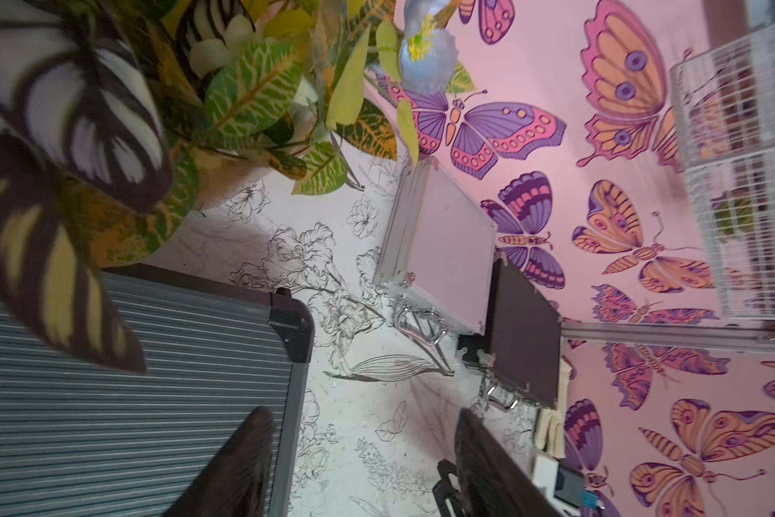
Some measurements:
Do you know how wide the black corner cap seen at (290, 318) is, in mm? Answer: about 30 millimetres
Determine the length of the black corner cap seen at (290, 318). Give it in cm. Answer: about 6.0 centimetres
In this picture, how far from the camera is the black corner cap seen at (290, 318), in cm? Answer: about 25.6 centimetres
